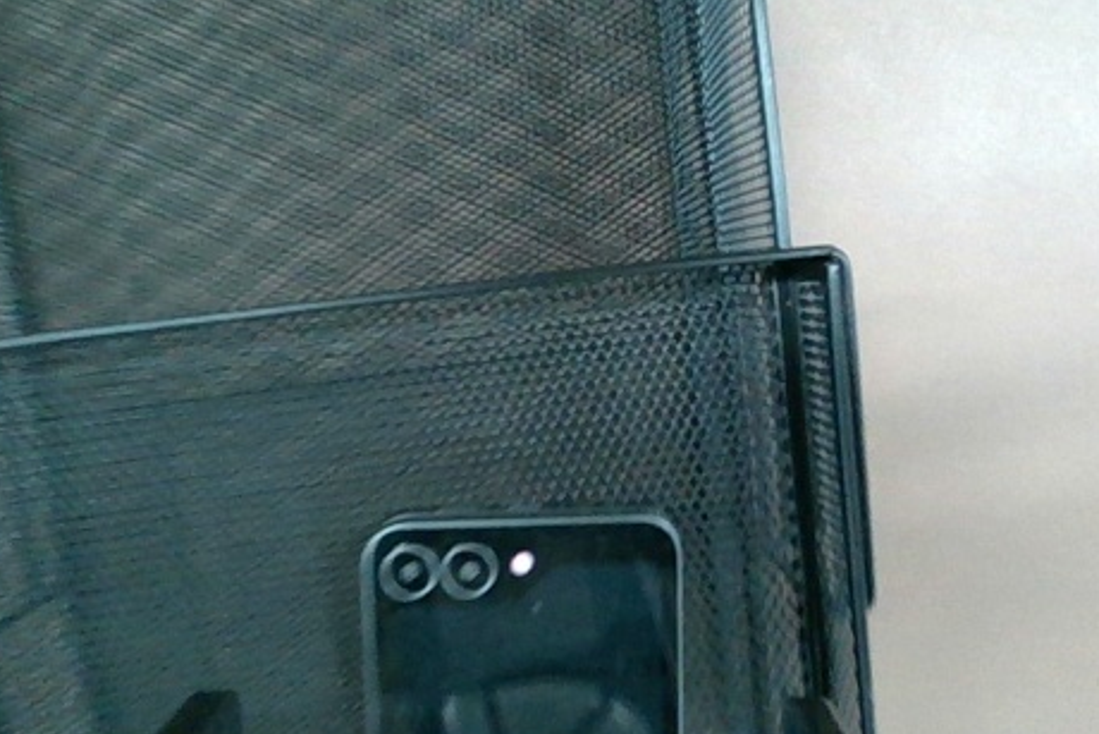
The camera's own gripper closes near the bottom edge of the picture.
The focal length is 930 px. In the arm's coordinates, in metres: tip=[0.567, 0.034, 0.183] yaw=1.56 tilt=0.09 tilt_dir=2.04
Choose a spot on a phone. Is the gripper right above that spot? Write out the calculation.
Phone: pixel (519, 637)
Where the gripper would land: (516, 631)
Offset right in the image ≈ 0.001 m
Offset up in the image ≈ -0.001 m
Image right, in the arm's axes = (cos(yaw), sin(yaw)) = (cos(1.56), sin(1.56)) = (0.011, 1.000)
Image up, in the arm's axes = (-sin(yaw), cos(yaw)) = (-1.000, 0.011)
Move = offset right · image right + offset up · image up = 0.001 · (0.011, 1.000) + (-0.001) · (-1.000, 0.011) = (0.001, 0.001) m
Target = tip + move = (0.567, 0.034) + (0.001, 0.001) = (0.568, 0.035) m
Distance to move = √(0.001² + 0.001²) = 0.001 m
Lined up (within 0.02 m)? 0.001 < 0.02, so yes
